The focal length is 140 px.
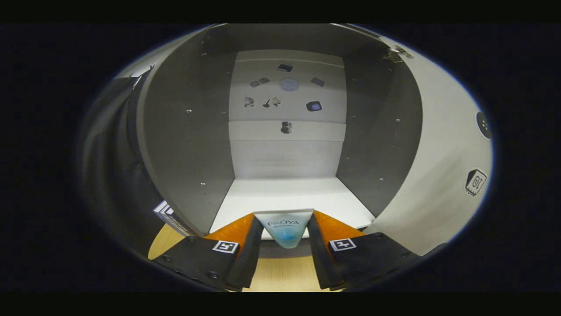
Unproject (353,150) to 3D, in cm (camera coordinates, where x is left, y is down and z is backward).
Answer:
(-21.1, -4.6, -39.6)

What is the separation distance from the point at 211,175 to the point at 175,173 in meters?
0.130

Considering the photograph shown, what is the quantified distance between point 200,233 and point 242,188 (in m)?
0.216

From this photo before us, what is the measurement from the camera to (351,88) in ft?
1.168

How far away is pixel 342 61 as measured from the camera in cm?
34.9

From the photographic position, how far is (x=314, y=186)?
456 millimetres

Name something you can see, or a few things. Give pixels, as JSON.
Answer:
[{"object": "white door", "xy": [442, 145]}, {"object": "white floor", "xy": [289, 195]}]

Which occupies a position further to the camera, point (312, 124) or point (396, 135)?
point (312, 124)

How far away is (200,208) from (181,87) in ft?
0.837

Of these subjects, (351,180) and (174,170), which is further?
(351,180)

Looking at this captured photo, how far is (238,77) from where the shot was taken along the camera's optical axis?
0.350 metres

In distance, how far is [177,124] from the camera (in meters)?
0.169

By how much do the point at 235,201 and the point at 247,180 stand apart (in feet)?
0.401

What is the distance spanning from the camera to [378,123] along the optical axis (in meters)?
0.262

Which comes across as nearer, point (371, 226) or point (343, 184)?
point (371, 226)

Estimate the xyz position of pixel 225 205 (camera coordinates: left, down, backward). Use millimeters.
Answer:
(154, 126, -342)

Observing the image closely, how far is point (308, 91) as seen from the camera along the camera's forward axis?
0.393m

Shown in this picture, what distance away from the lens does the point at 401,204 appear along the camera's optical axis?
18.2cm
